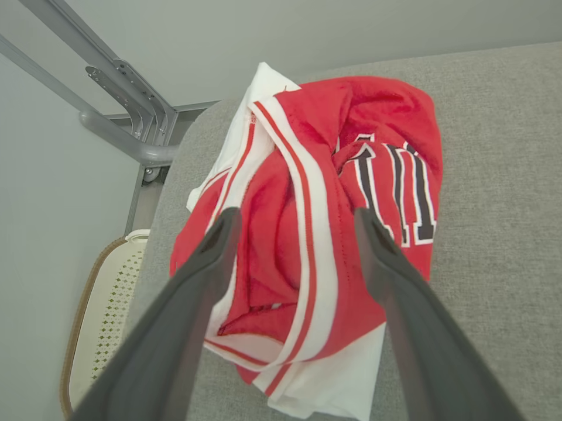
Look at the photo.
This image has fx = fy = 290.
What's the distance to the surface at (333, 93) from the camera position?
18.1 centimeters
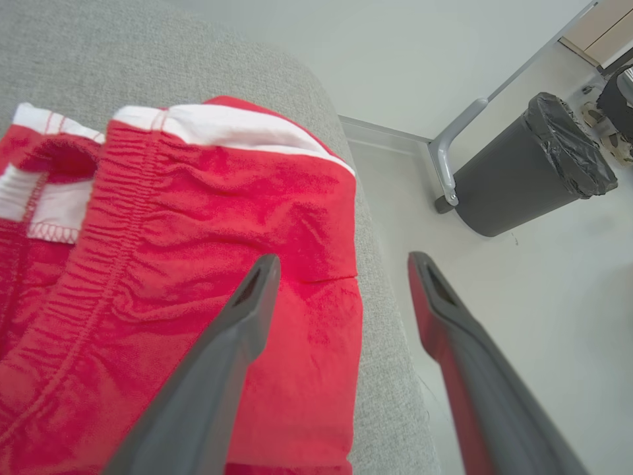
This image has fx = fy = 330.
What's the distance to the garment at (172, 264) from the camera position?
11.7 centimeters
